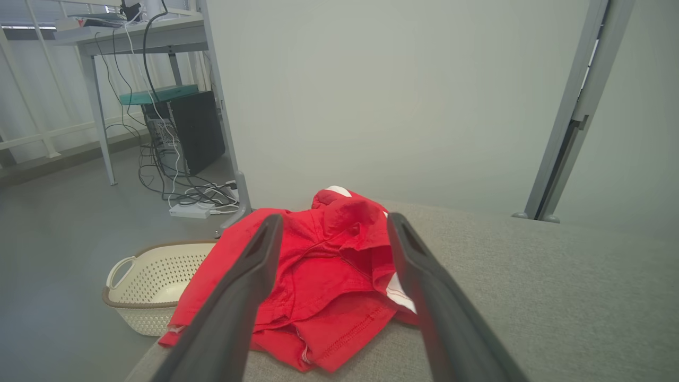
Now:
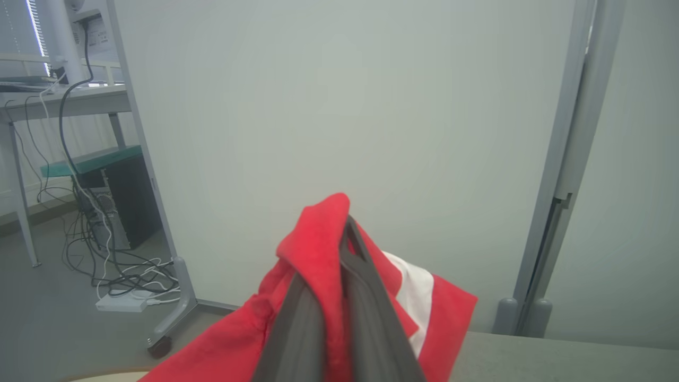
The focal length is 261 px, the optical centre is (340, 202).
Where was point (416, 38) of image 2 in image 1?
out of view
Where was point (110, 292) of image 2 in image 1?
[180, 202]
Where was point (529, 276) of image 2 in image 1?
[541, 192]
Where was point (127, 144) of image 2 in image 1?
[183, 83]
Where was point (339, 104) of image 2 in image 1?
[387, 28]
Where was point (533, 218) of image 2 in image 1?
[551, 137]
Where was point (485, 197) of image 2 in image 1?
[509, 116]
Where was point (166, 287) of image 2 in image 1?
[224, 203]
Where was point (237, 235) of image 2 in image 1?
[290, 150]
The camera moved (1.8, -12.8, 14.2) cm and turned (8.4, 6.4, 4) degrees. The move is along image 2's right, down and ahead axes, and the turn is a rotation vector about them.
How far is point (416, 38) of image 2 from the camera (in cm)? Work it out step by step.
In image 1: out of view, so can't triangulate
Estimated depth ≈ 47.8 cm
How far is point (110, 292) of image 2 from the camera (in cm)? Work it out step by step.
In image 1: (180, 202)
Lens distortion: too large to triangulate
Estimated depth ≈ 105.9 cm
